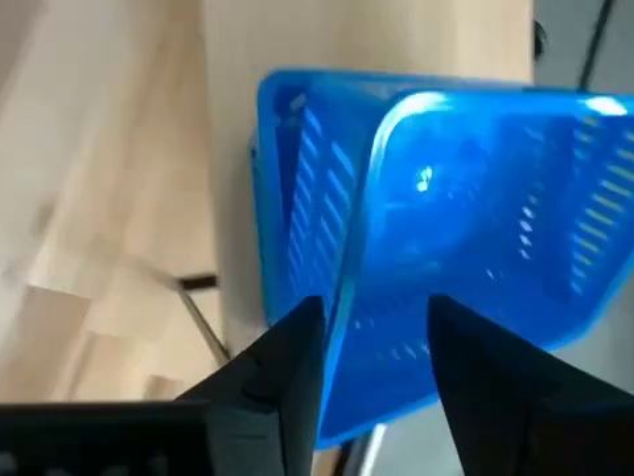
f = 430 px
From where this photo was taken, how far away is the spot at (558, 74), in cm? 165.4 centimetres
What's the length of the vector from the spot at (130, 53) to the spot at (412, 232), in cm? 22.2 centimetres
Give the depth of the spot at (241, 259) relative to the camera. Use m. 0.183 metres
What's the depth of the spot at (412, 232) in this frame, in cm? 20.8 centimetres
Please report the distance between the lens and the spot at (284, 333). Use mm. 81 millimetres
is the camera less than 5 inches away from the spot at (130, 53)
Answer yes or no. no
